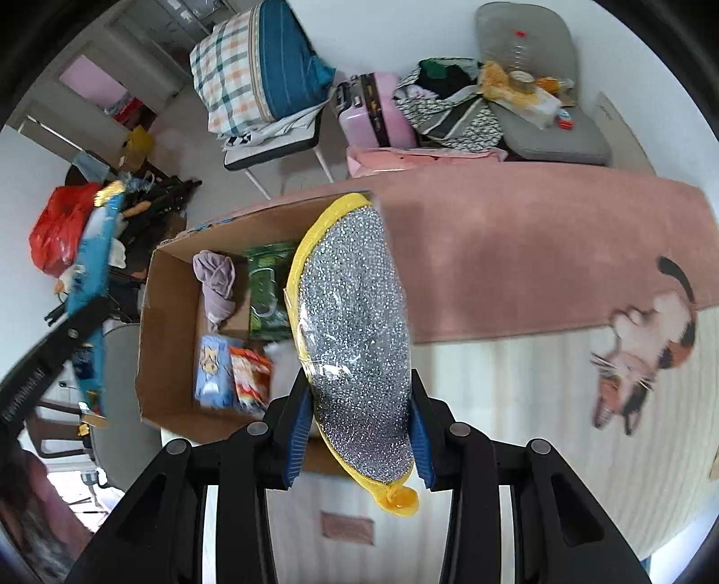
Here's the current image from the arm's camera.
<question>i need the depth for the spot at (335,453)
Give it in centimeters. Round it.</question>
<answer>Around 10 cm</answer>
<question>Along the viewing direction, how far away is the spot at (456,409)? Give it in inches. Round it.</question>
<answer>Around 11 in</answer>
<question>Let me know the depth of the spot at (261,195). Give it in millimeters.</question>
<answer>Around 1423 mm</answer>
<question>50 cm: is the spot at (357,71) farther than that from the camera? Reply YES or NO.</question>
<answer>YES</answer>
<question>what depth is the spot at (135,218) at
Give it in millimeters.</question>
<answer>Around 1280 mm</answer>
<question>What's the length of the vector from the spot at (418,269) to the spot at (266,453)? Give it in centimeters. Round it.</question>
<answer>Around 29 cm</answer>
